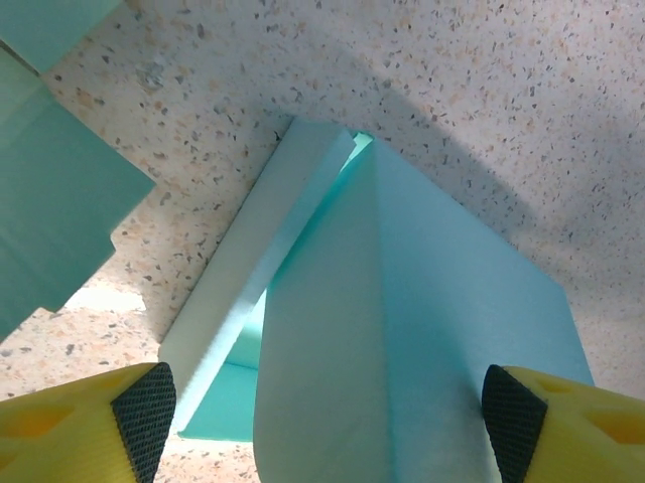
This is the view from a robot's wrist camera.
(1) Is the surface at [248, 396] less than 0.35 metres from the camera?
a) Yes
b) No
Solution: a)
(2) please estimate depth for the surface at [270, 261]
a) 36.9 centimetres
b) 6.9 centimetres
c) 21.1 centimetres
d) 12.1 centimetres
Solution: d)
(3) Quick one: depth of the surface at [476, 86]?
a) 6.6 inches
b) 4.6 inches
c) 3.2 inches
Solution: a)
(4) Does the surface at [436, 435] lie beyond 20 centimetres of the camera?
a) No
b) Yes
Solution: a)
